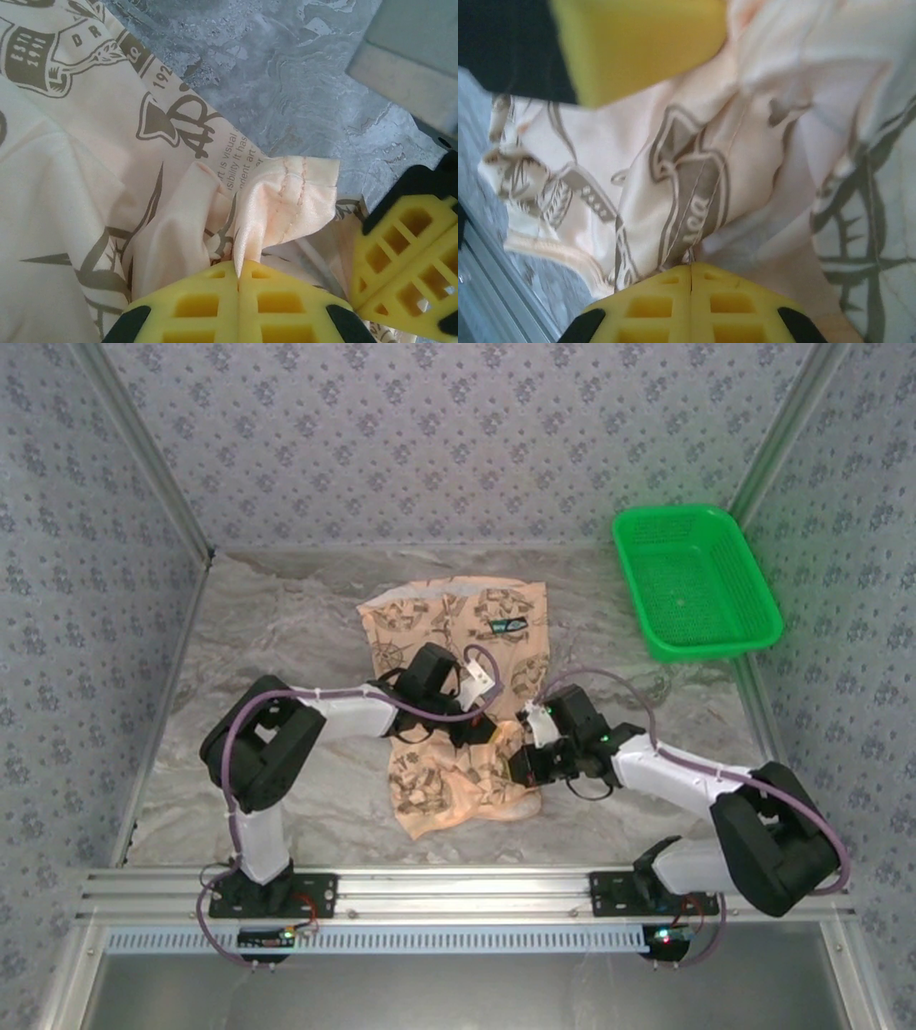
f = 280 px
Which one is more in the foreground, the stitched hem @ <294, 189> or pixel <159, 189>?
The stitched hem @ <294, 189>.

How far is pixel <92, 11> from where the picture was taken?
About 133mm.

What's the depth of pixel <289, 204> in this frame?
About 88mm.

